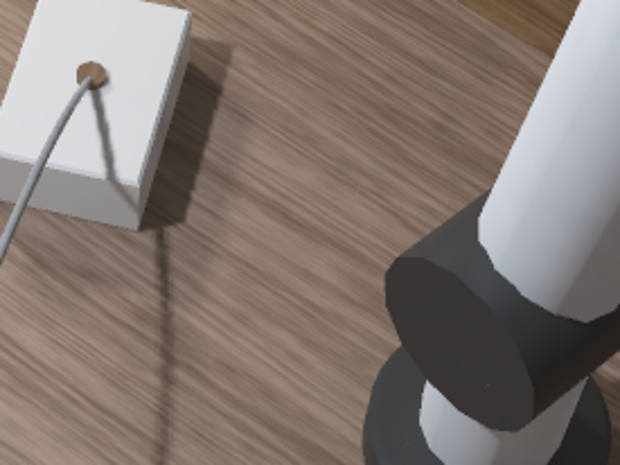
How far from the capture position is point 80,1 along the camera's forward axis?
4.034ft

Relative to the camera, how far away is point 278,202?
1.223m

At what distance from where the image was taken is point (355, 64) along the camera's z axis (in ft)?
4.202

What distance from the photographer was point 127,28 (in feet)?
4.009

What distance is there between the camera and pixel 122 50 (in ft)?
3.979

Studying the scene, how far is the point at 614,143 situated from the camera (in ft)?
2.742
